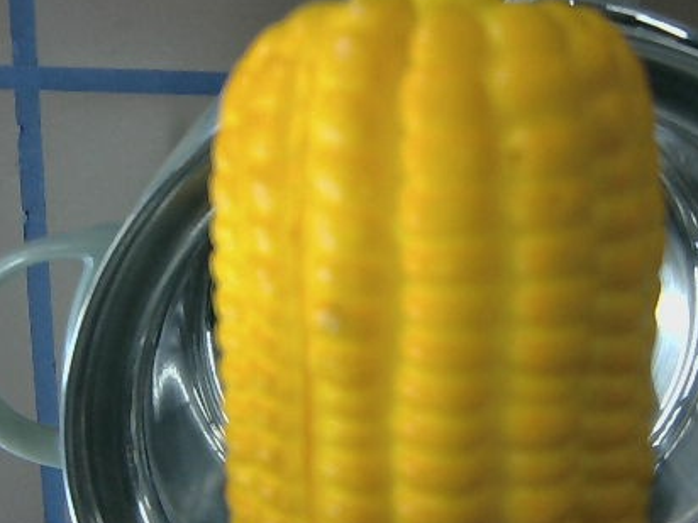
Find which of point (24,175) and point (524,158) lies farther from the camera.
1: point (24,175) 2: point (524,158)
1
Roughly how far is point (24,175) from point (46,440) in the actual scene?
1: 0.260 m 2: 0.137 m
2
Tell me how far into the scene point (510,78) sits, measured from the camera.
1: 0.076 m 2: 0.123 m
1
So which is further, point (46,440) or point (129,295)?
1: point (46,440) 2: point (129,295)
1
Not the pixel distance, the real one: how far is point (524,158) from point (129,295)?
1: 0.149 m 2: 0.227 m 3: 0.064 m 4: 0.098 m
1
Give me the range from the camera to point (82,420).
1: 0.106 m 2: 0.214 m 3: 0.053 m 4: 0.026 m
2
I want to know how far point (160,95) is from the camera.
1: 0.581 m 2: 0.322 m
2
